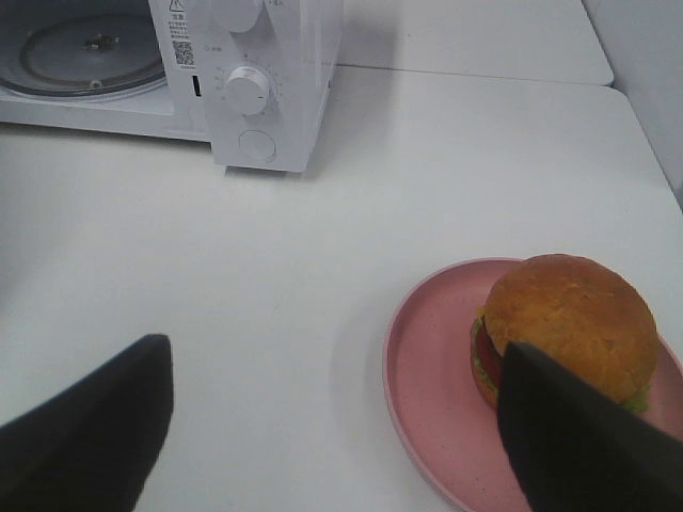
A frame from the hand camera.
Under 67cm from the camera, the pink plate at pixel x=427, y=373? Answer yes or no. yes
Which one is closer up, the burger at pixel x=571, y=309 or the point at x=109, y=45? Tell me briefly. Should be the burger at pixel x=571, y=309.
Give me the range from the camera to the point at x=332, y=160. (Unit: centimeters) Tell me briefly. It's about 55.9cm away.
i need the depth for the point at x=406, y=409
(Unit: centimeters) Tell me briefly. Roughly 36.2cm from the viewpoint.
Tell me if the point at x=47, y=205 is nearer to the camera than 80cm. Answer yes or no. yes
